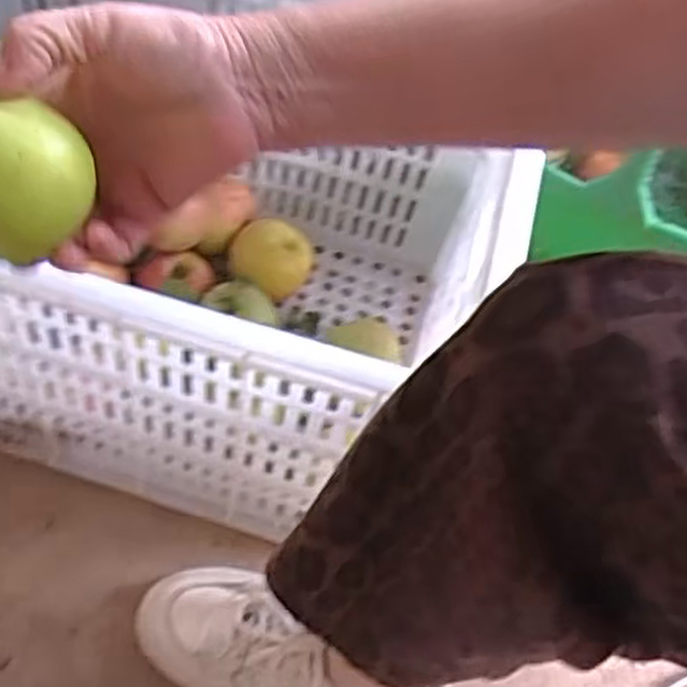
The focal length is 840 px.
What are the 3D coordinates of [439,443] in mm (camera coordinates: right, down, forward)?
(42, 45, 383)

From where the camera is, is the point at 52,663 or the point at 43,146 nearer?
the point at 43,146

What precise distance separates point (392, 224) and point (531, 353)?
541 mm

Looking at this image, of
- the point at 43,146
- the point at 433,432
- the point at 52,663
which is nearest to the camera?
the point at 43,146

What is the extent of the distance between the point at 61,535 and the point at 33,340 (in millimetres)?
206

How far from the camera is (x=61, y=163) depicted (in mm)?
311

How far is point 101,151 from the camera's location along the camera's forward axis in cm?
34.6

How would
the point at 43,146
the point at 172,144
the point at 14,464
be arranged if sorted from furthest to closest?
the point at 14,464 → the point at 172,144 → the point at 43,146

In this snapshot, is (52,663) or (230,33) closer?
(230,33)

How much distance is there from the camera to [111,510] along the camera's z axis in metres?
0.701

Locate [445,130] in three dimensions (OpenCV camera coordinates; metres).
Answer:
(0.041, -0.088, 0.351)

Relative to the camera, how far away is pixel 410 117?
0.345m

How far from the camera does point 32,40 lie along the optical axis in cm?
29.9

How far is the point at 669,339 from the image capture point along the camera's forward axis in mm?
311

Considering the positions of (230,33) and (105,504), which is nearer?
(230,33)

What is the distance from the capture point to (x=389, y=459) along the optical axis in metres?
0.423

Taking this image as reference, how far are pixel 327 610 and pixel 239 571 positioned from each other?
16.4 cm

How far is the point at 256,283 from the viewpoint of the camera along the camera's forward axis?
77.8cm

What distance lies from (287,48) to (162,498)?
459 millimetres

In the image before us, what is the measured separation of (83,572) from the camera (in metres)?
0.673

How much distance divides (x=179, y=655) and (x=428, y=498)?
0.299 metres

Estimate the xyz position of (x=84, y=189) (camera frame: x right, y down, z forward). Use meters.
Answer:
(-0.102, -0.060, 0.321)

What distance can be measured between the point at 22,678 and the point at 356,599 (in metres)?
0.302
